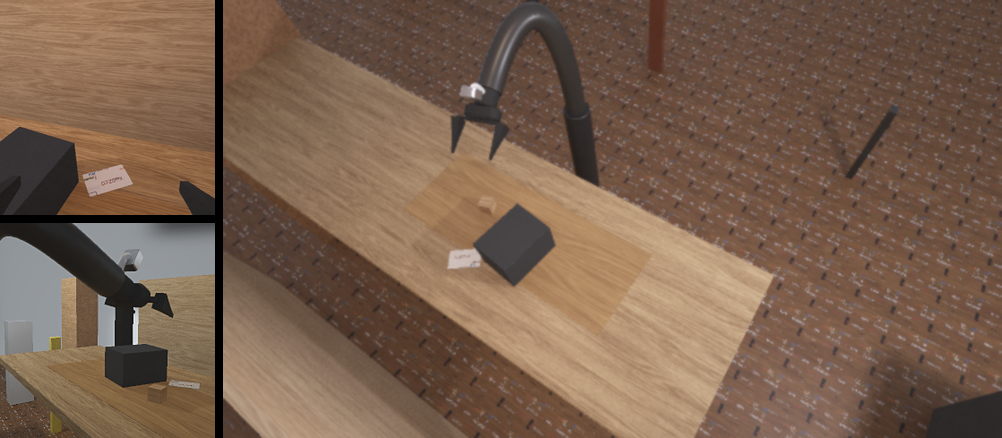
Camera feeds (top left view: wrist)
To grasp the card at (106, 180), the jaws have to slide right.
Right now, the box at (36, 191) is 17.4cm from the gripper tips.
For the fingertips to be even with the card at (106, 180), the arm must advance 24.8cm.
